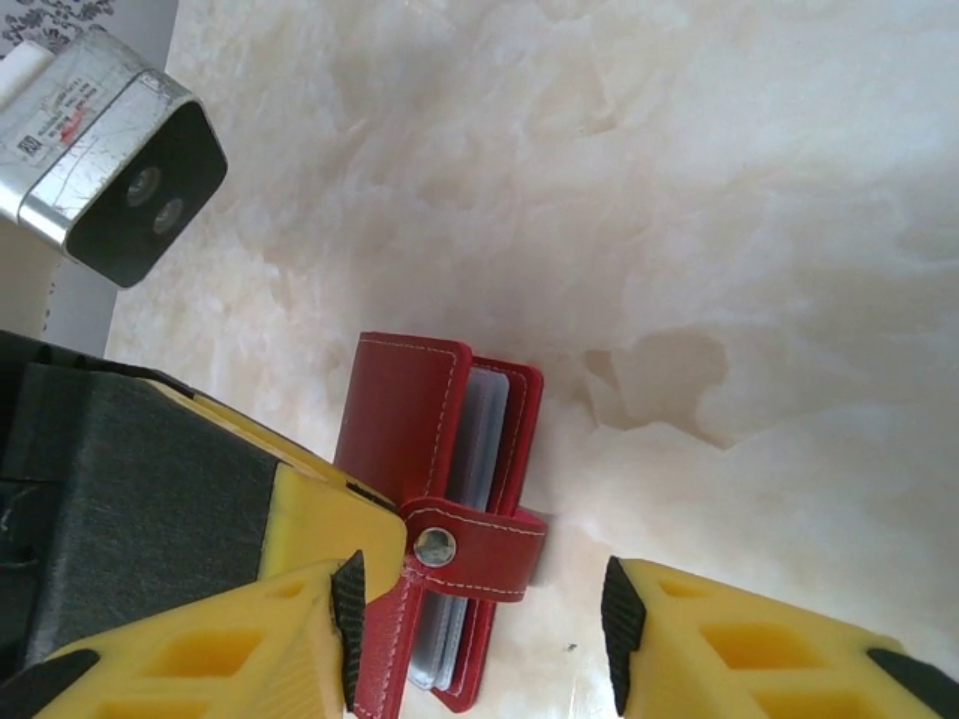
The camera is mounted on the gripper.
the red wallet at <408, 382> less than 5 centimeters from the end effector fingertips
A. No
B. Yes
A
